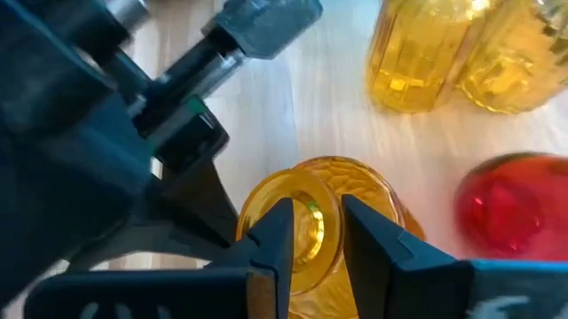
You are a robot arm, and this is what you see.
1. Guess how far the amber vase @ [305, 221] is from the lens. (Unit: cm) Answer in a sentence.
From the lens, the amber vase @ [305, 221] is about 10.3 cm away.
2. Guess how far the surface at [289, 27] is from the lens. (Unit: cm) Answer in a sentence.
From the lens, the surface at [289, 27] is about 9.6 cm away.
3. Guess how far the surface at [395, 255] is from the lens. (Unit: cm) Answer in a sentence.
From the lens, the surface at [395, 255] is about 6.3 cm away.
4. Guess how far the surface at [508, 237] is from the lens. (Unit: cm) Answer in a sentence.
From the lens, the surface at [508, 237] is about 14.5 cm away.
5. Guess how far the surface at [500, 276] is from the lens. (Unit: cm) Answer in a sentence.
From the lens, the surface at [500, 276] is about 3.5 cm away.
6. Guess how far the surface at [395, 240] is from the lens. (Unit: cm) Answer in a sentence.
From the lens, the surface at [395, 240] is about 7.0 cm away.
